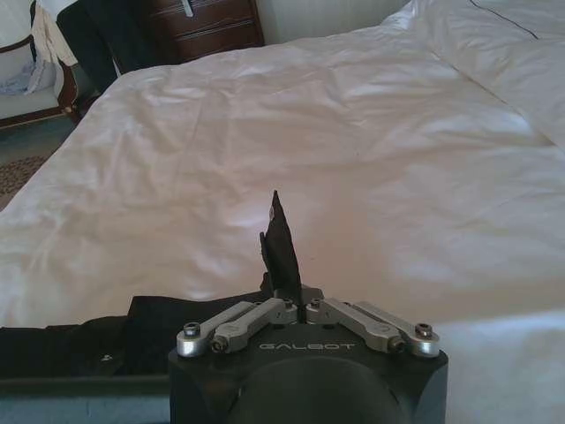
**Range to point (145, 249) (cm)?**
Its depth is about 52.9 cm.

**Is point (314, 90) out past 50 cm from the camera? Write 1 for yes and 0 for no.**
1

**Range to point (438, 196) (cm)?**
Its depth is about 48.1 cm.

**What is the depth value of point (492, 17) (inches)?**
It's roughly 34.4 in from the lens.

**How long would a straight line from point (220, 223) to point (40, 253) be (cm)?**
roughly 30.3 cm

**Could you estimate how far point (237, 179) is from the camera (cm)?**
Somewhere near 63.2 cm.

